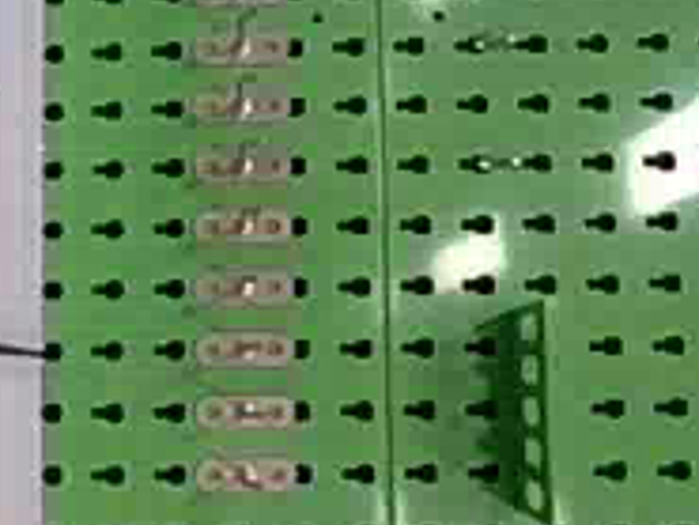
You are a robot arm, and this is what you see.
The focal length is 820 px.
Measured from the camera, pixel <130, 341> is sixty-four centimetres away.
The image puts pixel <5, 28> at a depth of fifty-three centimetres.
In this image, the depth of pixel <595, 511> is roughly sixty-seven centimetres.
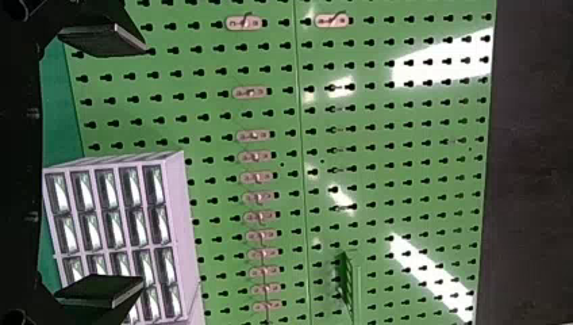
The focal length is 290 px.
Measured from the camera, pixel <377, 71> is sixty-nine centimetres away.
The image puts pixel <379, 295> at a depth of eighty centimetres.
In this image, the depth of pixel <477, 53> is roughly seventy-one centimetres.
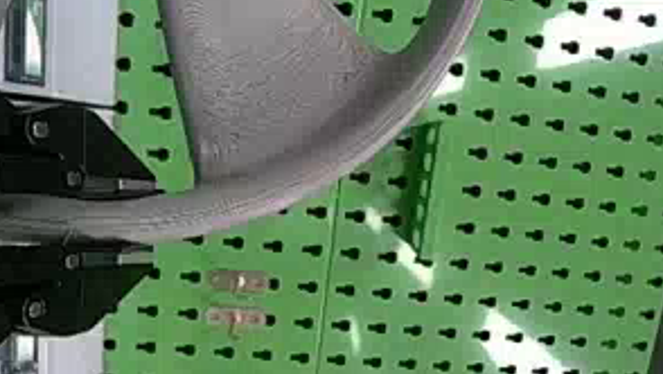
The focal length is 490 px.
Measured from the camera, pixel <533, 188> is sixty-four centimetres away.
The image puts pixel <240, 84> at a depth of seventeen centimetres.
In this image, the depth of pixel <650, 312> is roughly sixty-eight centimetres.
